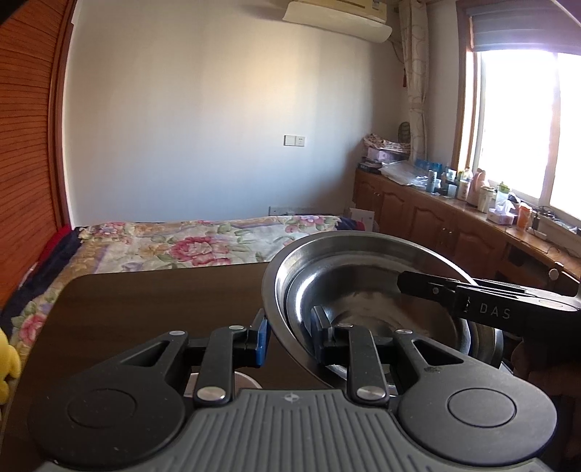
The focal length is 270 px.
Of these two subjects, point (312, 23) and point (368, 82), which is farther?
point (368, 82)

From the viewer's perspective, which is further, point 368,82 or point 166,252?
point 368,82

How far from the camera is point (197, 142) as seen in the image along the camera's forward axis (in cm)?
186.2

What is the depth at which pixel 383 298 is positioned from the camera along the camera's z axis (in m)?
0.214

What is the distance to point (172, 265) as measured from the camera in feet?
3.287

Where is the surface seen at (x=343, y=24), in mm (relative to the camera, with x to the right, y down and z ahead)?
(404, -1824, 1565)

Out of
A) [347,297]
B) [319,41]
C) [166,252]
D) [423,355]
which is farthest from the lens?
[319,41]

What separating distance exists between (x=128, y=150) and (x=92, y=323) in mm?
1923

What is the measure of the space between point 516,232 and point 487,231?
0.168 meters

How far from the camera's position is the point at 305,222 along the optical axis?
4.925 ft

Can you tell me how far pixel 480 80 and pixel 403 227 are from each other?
1.344m

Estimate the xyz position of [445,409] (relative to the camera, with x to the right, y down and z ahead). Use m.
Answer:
(0.037, 0.037, 0.049)

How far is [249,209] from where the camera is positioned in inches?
87.11

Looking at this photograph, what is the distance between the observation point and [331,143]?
2147 millimetres

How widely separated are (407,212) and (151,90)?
208.0cm

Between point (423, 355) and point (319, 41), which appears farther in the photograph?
point (319, 41)

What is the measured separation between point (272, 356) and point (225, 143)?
1944 millimetres

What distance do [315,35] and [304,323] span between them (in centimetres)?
238.8

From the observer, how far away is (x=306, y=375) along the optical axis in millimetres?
294

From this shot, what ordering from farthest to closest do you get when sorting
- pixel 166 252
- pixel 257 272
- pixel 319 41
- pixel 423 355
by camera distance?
pixel 319 41 → pixel 166 252 → pixel 257 272 → pixel 423 355

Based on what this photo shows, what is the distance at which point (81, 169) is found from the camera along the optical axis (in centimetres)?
161.7

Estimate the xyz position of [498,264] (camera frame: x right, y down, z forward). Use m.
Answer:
(1.006, 0.059, 1.045)

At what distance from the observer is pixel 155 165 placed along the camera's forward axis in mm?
1833
